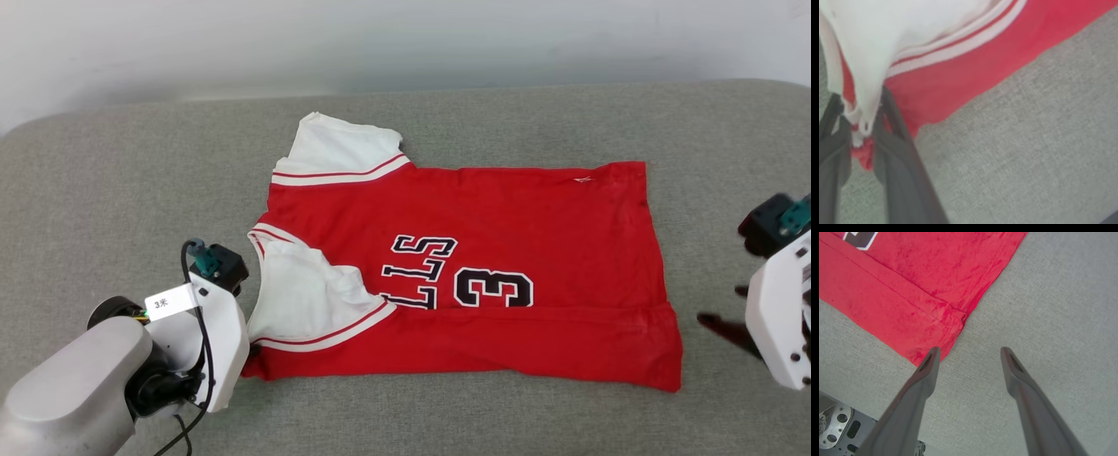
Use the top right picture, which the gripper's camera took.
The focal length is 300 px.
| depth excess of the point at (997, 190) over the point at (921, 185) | 0.095 m. |
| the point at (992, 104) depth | 0.146 m. |
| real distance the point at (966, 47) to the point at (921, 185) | 0.069 m. |
